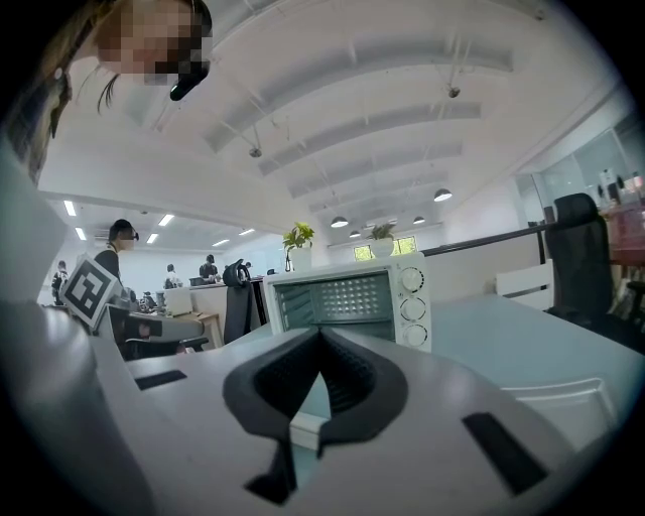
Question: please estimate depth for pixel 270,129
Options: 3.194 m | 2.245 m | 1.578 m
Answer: 2.245 m

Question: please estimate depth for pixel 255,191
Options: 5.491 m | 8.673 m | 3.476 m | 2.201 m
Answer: 3.476 m

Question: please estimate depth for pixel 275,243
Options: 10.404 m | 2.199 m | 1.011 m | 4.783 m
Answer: 4.783 m

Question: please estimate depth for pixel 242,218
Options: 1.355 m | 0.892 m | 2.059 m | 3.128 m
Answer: 3.128 m

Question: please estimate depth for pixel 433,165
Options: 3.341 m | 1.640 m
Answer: 3.341 m

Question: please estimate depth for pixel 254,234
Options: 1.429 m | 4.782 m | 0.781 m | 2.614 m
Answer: 4.782 m

